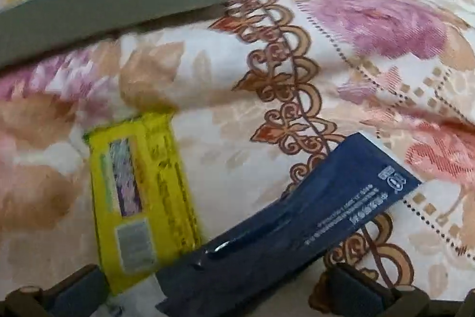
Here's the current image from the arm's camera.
> How far is the yellow bar near (143, 201) from me, looking through this camera (mm)?
171 millimetres
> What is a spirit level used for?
It is used to check whether a surface is perfectly horizontal or vertical.
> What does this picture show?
A yellow wrapped packet and a dark blue tube-like packet lie on a flower-patterned cloth, with dark gripper tips at the bottom edge.
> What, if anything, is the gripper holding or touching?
It's unclear; the dark blue packet is between its tips.
> Which one's nearer, the blue packet near (289, 220) or the floral sheet near (380, 80)?
The blue packet
> Is the yellow bar near (143, 201) more than 22 millimetres in width? Answer yes or no.
Yes
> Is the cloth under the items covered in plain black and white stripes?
No, it has a floral pattern.
